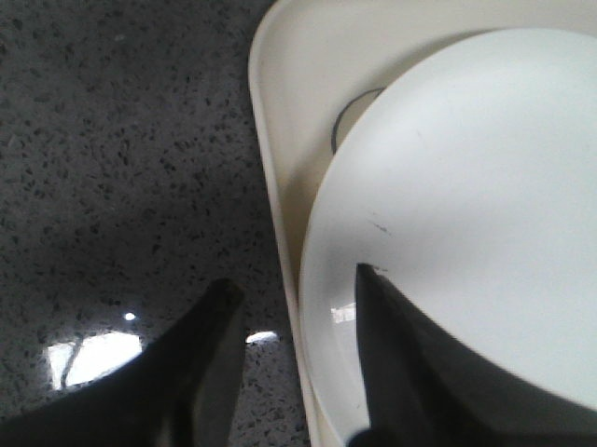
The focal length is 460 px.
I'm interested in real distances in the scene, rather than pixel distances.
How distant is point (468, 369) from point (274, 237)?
0.097 metres

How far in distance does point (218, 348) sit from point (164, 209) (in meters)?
0.078

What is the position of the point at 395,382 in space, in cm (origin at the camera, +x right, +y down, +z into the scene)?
(1.9, 3.6, 9.3)

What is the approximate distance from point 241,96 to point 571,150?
13.5 cm

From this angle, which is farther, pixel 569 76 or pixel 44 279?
pixel 569 76

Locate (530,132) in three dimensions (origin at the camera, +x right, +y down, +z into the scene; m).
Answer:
(0.092, -0.028, 0.184)

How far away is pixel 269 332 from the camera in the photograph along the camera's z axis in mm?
165

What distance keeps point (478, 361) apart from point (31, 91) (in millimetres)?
150

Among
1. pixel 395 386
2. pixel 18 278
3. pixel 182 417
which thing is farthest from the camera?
pixel 18 278

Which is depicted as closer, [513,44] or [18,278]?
[18,278]

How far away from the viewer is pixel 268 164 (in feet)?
0.506

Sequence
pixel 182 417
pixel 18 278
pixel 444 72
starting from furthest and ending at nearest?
pixel 444 72
pixel 18 278
pixel 182 417

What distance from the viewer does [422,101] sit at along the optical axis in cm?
17.0

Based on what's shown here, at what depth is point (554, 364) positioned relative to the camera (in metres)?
0.187

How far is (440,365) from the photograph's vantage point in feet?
0.253

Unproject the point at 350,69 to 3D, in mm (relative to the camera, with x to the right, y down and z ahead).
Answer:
(18, -48, 166)

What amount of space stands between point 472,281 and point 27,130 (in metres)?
0.166

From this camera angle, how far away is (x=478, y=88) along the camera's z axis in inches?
6.92

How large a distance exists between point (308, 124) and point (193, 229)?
5.5 centimetres

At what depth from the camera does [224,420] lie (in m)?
0.098

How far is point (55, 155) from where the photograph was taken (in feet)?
0.491

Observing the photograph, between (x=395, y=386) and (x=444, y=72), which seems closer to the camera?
(x=395, y=386)

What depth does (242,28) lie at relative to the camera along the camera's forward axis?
16.2 cm
